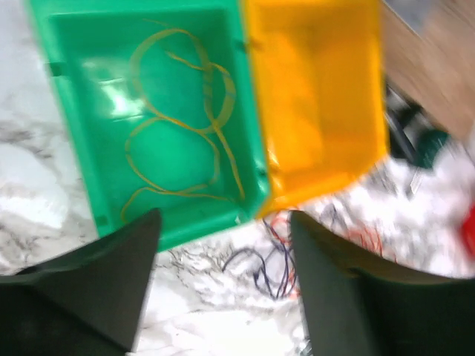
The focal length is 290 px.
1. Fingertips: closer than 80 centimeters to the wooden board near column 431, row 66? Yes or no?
yes
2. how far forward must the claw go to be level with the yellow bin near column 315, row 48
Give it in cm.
21.2
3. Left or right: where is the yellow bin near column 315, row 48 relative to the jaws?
right
